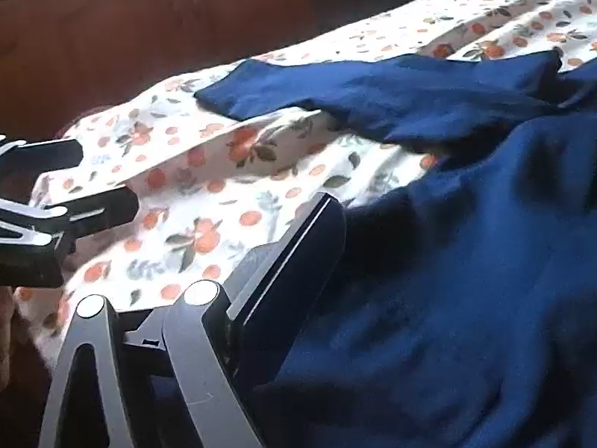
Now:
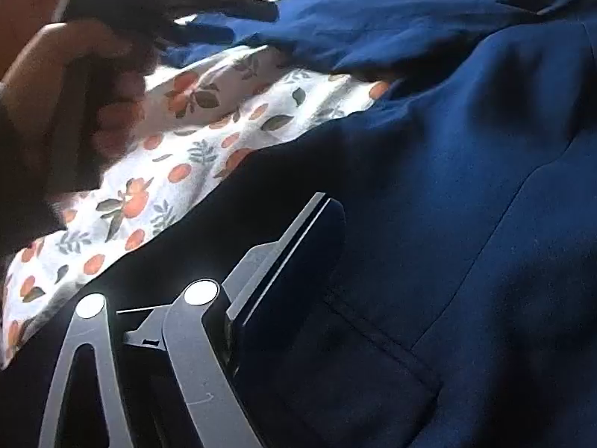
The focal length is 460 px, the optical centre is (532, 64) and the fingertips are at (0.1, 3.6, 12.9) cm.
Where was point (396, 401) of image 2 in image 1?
[469, 394]
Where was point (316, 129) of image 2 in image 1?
[386, 194]
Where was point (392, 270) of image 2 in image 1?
[461, 303]
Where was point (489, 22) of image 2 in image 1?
[520, 111]
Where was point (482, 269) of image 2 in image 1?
[529, 302]
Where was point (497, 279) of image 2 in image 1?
[540, 309]
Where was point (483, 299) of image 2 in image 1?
[531, 322]
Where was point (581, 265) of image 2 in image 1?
out of view
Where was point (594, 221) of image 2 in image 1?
out of view
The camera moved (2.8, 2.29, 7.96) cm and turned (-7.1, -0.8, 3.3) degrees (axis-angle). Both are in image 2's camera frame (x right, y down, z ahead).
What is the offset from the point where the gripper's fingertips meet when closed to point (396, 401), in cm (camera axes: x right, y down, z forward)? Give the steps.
Same point in image 1: (469, 394)
Lens distortion: too large to triangulate
Depth ≈ 12.1 cm
Right of the camera ≈ -4.7 cm
Down from the camera ≈ 11.6 cm
From the fingertips = (right, down, depth) − fingertips = (-4.7, 11.6, 12.1) − (0.1, 3.6, 12.9) = (-4.8, 8.0, -0.8) cm
Is that point where the fingertips would close? no
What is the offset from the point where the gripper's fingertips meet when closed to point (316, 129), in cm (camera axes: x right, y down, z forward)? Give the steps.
Same point in image 1: (386, 194)
Lens distortion: too large to triangulate
Depth ≈ 23.7 cm
Right of the camera ≈ -12.2 cm
Down from the camera ≈ 3.7 cm
From the fingertips = (right, down, depth) − fingertips = (-12.2, 3.7, 23.7) − (0.1, 3.6, 12.9) = (-12.3, 0.1, 10.8) cm
Is that point where the fingertips would close? no
